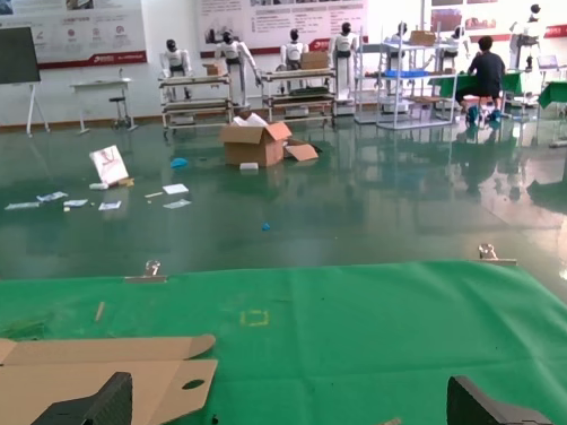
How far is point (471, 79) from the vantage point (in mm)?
5676

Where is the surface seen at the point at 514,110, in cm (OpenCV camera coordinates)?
(340.6, -151.4, 659.8)

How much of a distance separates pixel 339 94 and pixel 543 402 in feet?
20.288

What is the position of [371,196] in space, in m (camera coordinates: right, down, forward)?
(0.712, -0.137, 3.661)

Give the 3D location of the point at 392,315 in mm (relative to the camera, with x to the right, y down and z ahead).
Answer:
(151, 143, 628)

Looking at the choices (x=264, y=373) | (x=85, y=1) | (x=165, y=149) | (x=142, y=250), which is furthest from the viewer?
(x=85, y=1)

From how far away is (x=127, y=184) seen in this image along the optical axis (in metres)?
4.016

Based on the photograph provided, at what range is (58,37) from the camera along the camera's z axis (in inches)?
234.85

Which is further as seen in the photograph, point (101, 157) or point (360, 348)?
point (101, 157)

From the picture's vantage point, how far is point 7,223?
10.666 ft

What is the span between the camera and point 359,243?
9.213 ft

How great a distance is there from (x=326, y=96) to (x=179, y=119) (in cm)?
216.7

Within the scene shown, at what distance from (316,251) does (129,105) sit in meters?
4.763

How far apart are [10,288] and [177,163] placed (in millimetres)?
4135

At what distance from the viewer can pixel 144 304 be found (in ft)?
2.226

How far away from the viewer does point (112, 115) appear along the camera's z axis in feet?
20.965

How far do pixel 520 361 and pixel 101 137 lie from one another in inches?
254.07

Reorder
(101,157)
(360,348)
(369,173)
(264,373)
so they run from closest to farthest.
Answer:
(264,373), (360,348), (101,157), (369,173)

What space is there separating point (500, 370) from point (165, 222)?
291.6 cm

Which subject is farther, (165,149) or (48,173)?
(165,149)

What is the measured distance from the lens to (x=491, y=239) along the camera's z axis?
2868mm

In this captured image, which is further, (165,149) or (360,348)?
(165,149)

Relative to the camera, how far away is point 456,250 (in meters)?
2.717
